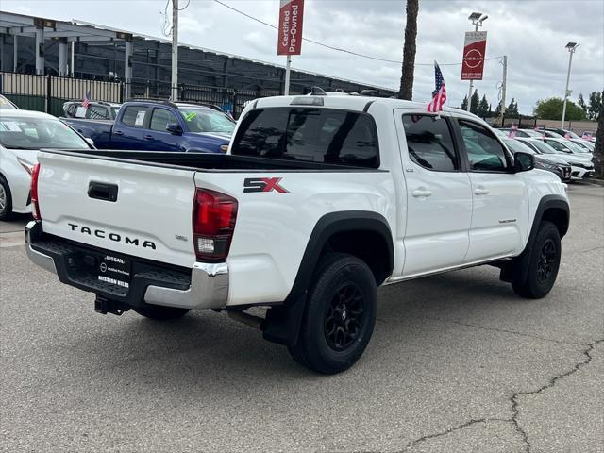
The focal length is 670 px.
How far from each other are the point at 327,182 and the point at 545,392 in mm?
2016

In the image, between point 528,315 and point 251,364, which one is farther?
point 528,315

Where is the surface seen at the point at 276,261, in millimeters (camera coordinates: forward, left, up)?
(4023, 155, -212)

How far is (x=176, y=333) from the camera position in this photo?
534 cm

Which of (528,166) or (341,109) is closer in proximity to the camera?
(341,109)

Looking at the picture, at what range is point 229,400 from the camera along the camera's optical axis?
413 cm

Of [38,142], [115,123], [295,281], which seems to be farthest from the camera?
[115,123]

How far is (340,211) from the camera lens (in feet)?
14.4

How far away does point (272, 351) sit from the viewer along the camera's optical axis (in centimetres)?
506

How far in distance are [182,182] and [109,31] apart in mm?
30832

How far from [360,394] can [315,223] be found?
1.14m

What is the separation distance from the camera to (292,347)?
434 cm

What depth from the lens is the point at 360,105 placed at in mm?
5133

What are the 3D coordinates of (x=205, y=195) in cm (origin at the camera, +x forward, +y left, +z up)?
(370, 53, 17)

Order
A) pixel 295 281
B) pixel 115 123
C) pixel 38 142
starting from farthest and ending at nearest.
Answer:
pixel 115 123, pixel 38 142, pixel 295 281

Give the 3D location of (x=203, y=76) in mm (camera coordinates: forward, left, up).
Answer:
(50969, 7477, 11340)

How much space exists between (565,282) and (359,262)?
14.4 feet

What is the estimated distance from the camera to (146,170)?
155 inches

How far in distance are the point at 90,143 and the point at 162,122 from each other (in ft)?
10.9

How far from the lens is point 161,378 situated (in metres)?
4.41

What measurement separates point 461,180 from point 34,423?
12.2 ft

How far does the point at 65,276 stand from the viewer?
4398 mm

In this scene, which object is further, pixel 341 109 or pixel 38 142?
pixel 38 142
